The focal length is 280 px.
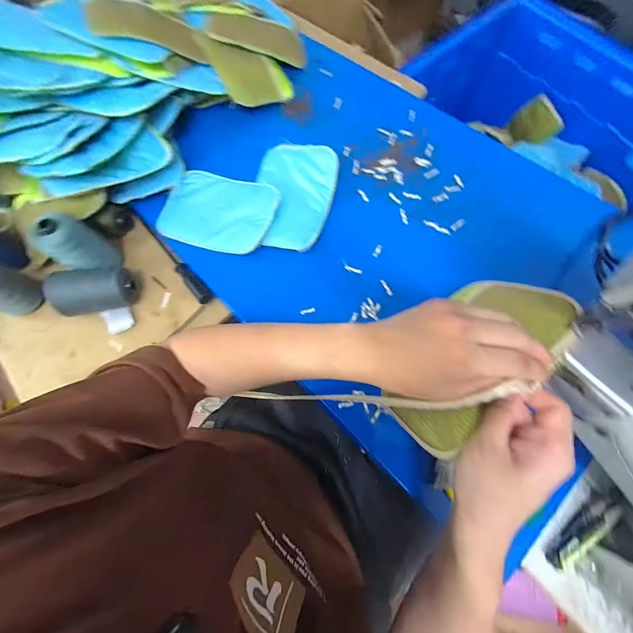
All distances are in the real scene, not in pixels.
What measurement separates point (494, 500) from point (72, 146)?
718 mm

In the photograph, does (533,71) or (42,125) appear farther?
(533,71)

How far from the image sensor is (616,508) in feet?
1.039

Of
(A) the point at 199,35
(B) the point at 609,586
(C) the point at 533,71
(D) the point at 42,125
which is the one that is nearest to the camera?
(B) the point at 609,586

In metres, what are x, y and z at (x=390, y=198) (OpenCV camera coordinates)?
(0.131, -0.209, 0.491)

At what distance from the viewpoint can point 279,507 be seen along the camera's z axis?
1.046 feet

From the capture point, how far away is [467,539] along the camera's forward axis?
220 millimetres

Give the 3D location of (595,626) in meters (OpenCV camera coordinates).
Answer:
(0.331, 0.368, 0.328)

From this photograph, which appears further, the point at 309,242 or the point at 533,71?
the point at 533,71

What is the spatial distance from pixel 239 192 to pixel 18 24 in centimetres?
48.9

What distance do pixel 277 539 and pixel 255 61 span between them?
81.3 centimetres

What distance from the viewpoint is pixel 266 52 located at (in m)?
0.574

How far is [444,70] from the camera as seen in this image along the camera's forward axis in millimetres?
926

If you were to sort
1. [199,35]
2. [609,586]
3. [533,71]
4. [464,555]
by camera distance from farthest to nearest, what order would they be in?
[533,71] → [199,35] → [609,586] → [464,555]

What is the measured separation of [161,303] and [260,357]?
304mm

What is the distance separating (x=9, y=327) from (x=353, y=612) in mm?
656

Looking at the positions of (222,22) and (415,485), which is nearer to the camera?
(415,485)

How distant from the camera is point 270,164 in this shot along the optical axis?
50.7cm

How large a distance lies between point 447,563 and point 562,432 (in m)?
0.150

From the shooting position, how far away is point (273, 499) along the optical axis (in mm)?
321

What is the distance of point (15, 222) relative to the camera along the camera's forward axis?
50.1 cm

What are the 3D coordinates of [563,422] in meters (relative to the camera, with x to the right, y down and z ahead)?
(0.190, 0.081, 0.212)

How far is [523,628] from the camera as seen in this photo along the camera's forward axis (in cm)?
51.3
